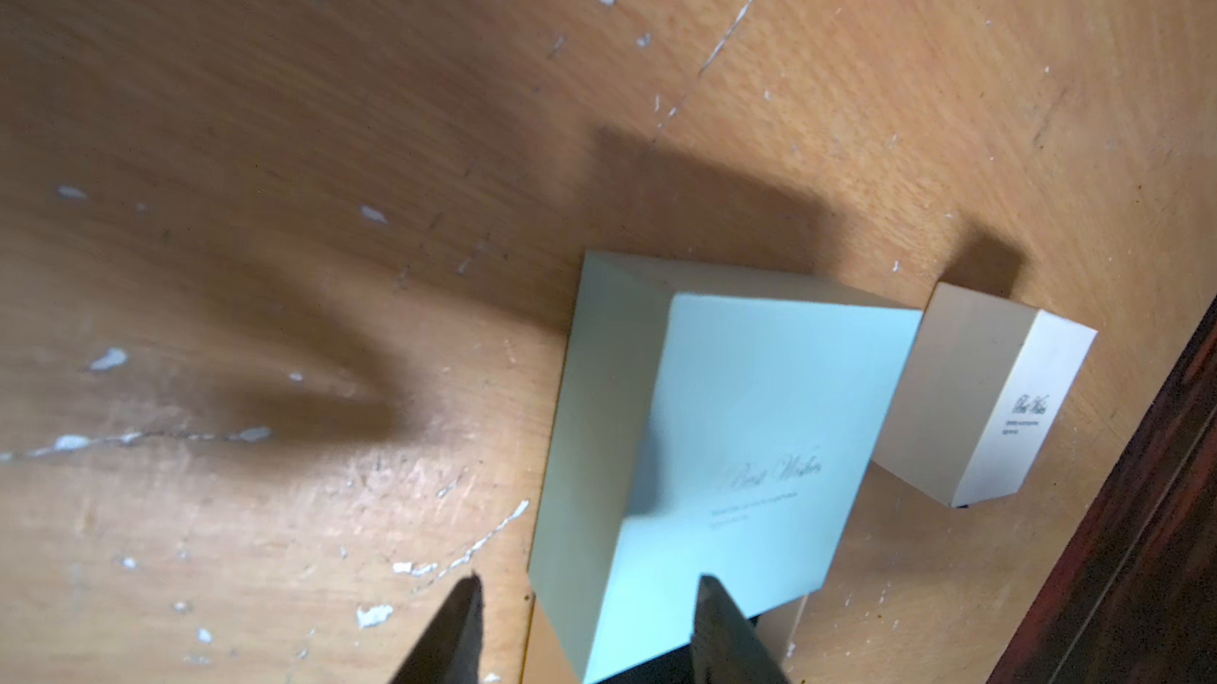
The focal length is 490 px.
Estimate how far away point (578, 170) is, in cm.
11.4
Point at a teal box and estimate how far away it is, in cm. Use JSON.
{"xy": [729, 381], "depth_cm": 10.8}
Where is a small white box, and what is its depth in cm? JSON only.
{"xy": [997, 354], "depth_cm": 19.2}
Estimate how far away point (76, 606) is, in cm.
9.4
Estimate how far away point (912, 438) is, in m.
0.214
